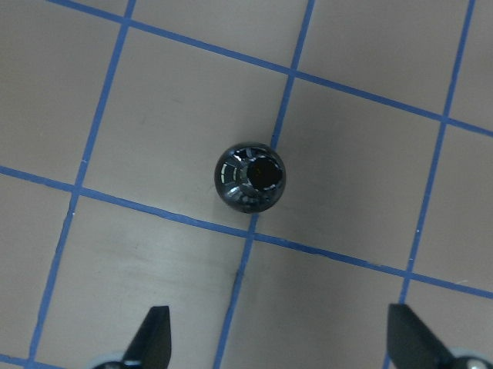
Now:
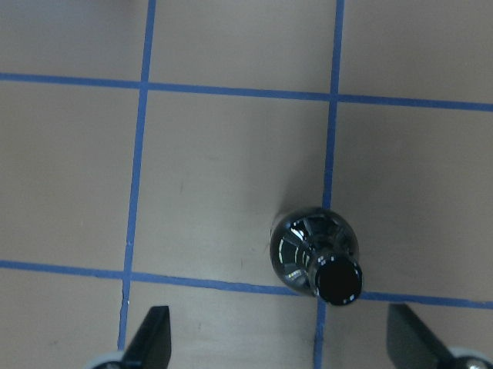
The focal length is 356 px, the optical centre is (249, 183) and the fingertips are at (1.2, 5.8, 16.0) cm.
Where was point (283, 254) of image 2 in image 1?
[225, 175]
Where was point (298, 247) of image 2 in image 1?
[237, 167]
